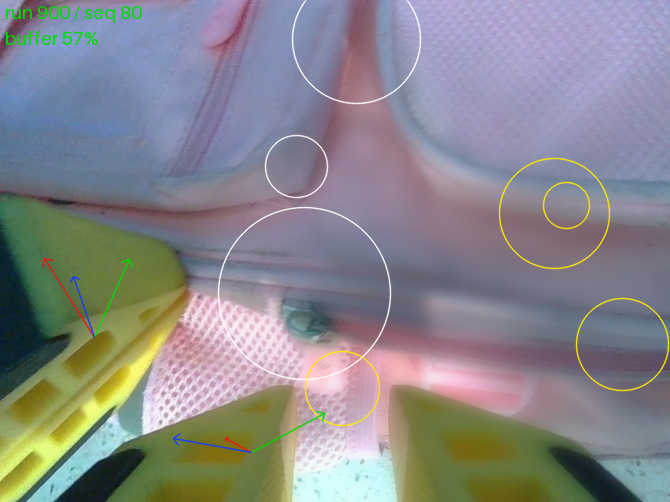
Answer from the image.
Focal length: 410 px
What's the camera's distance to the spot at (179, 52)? 138 mm.
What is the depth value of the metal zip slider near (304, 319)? 98 mm.
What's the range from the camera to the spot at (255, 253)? 107 mm.
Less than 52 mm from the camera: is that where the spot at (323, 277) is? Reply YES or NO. NO.
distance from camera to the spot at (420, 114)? 94 mm.
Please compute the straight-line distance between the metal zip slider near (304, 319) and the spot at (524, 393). 58 mm.
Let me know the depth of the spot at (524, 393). 102 mm.
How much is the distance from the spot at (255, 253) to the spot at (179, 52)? 82 mm.
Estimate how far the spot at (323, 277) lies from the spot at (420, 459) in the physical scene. 46 mm.
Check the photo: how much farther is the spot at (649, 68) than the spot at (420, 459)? 24 mm.
